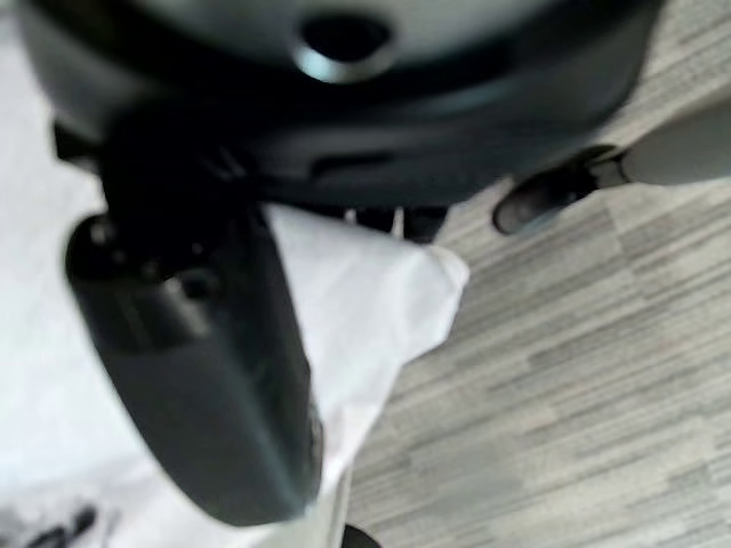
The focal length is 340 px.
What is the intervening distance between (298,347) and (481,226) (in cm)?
56.0

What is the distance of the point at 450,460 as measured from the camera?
70.6cm

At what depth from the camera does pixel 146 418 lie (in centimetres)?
6.4

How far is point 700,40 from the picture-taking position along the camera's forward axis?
18.58 inches

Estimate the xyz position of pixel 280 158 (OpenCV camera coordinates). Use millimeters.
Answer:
(-13, -20, 55)

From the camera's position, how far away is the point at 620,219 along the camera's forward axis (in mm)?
550

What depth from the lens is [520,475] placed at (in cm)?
68.8

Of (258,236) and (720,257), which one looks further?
(720,257)

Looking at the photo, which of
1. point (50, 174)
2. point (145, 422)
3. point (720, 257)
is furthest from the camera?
point (720, 257)

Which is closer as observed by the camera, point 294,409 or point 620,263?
point 294,409

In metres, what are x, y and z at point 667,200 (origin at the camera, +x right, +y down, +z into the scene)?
(0.468, -0.131, 0.531)

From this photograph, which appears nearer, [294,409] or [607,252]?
[294,409]

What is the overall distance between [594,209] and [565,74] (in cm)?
61.6

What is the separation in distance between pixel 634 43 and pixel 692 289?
0.717m

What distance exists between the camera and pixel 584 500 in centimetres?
67.9

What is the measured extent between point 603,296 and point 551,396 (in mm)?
205

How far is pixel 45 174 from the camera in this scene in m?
0.154

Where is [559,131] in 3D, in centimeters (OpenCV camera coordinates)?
(3.0, -2.4, 5.3)

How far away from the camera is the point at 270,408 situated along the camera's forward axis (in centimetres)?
7.2

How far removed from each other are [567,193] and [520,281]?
15.7cm

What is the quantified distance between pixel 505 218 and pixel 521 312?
17.0 cm

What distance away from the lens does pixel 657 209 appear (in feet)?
1.761

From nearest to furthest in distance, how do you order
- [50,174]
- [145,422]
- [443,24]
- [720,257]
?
[443,24] < [145,422] < [50,174] < [720,257]
